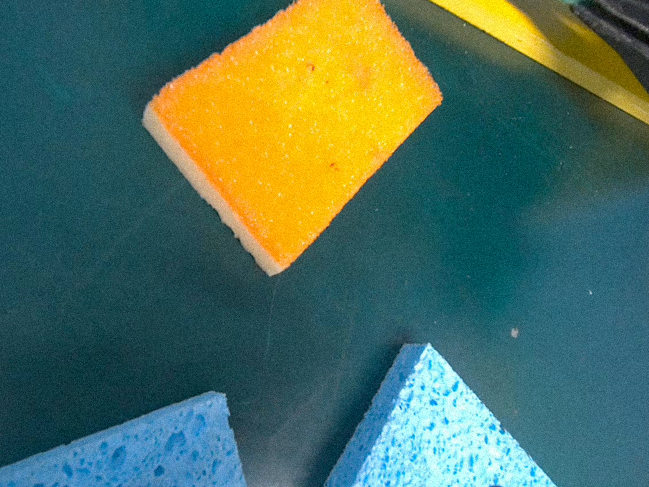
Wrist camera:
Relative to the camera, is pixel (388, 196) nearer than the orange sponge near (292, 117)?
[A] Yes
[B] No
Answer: B
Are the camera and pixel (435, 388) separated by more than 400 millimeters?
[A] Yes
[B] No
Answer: B
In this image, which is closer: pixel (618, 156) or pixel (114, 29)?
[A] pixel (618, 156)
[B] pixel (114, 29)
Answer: B
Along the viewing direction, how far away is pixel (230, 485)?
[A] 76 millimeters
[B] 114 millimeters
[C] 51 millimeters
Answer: B
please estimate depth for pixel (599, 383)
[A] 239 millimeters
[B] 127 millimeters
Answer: A
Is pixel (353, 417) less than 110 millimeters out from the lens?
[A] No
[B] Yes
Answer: A
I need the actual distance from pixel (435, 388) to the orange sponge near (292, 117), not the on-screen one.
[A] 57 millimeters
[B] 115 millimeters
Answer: B
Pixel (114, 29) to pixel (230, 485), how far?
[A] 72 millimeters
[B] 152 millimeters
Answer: B
